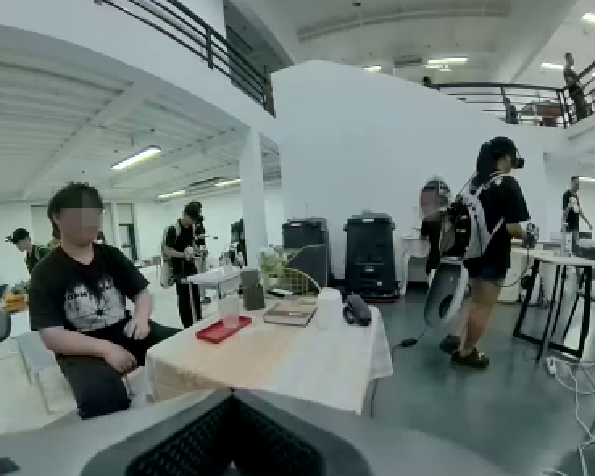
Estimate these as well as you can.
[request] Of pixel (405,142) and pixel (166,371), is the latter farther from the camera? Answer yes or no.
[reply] no
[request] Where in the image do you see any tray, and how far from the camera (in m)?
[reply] (223,328), 0.78 m
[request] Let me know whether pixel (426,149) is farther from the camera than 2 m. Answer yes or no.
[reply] yes
